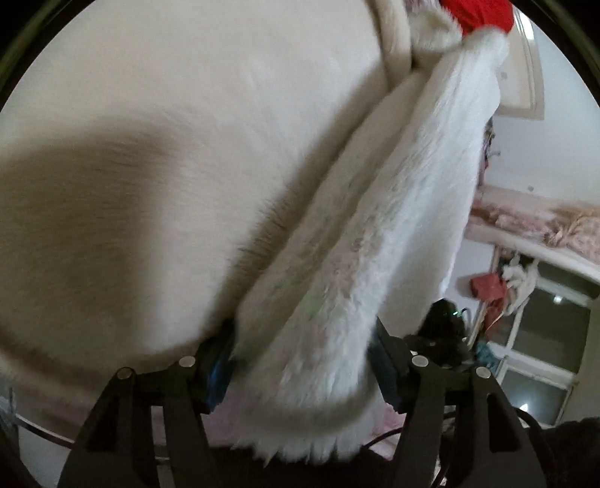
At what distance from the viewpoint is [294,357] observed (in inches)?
3.16

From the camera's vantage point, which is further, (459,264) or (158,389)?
(459,264)

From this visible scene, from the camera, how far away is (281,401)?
79mm

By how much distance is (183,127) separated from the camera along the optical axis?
0.062 metres

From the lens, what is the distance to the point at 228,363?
0.290 feet

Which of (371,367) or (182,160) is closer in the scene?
(182,160)

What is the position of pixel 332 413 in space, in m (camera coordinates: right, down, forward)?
(0.014, 0.068, 0.082)

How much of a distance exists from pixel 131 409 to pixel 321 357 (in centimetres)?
7.2

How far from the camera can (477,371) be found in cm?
6.3

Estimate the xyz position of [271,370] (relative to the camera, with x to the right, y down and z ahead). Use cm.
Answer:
(-1.1, 4.5, 8.3)

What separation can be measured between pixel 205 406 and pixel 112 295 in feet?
0.165

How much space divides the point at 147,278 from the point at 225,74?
0.080m

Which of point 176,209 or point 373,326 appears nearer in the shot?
point 176,209

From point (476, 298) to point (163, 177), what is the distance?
1.591 meters

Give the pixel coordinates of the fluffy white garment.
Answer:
(356,244)

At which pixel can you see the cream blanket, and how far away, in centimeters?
[169,188], 6.6 centimeters

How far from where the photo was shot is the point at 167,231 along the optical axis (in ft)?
0.231

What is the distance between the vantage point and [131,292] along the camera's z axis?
65mm

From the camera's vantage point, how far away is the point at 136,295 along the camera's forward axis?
0.067m
